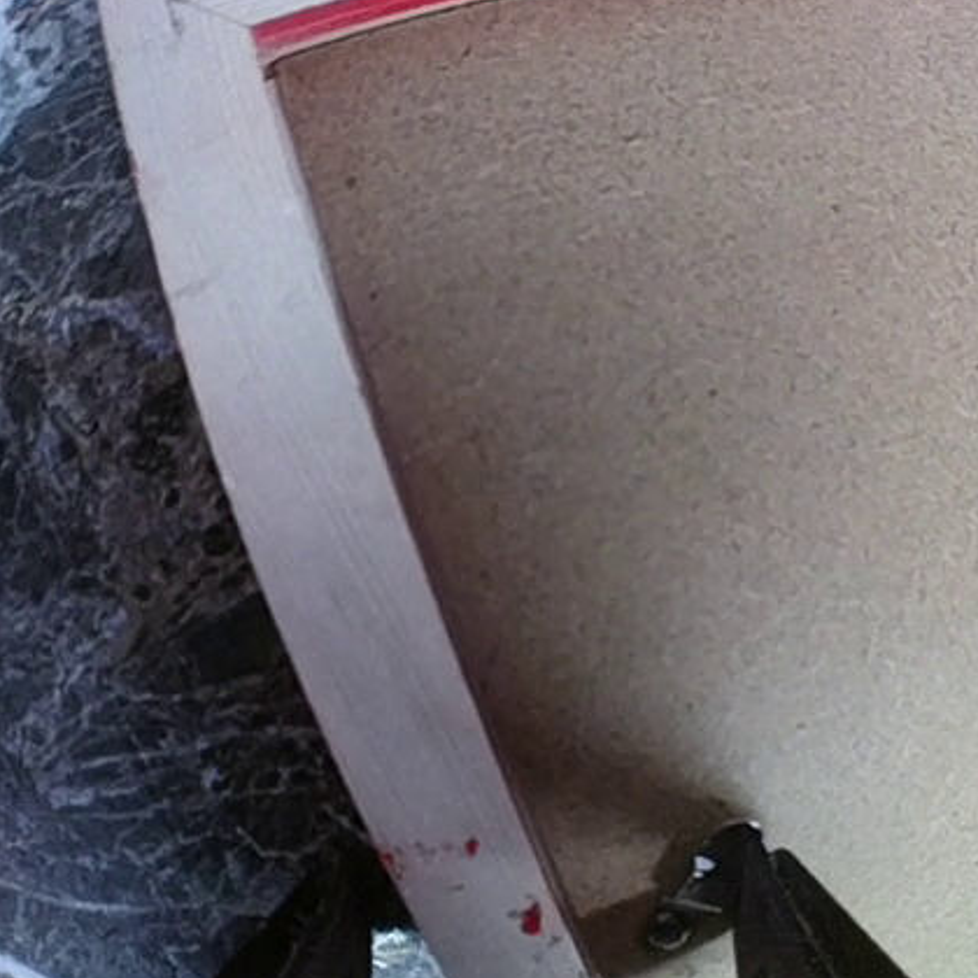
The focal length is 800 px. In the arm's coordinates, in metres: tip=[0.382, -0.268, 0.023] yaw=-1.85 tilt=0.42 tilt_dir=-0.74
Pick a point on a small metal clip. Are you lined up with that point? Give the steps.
Small metal clip: pixel (690, 918)
Going straight down, the gripper lands at: (553, 896)
Gap right in the picture ≈ 0.019 m
Gap up in the picture ≈ -0.008 m
Picture right, in the arm's axes = (cos(yaw), sin(yaw)) = (cos(-1.85), sin(-1.85)) = (-0.276, -0.961)
Picture up, in the arm's axes = (-sin(yaw), cos(yaw)) = (0.961, -0.276)
Move = gap right · picture right + gap up · picture up = 0.019 · (-0.276, -0.961) + (-0.008) · (0.961, -0.276) = (-0.013, -0.016) m
Target = tip + move = (0.382, -0.268) + (-0.013, -0.016) = (0.369, -0.284) m
Distance to move = √((-0.013)² + (-0.016)²) = 0.021 m
Lined up (within 0.02 m)? 0.021 ≥ 0.02, so no
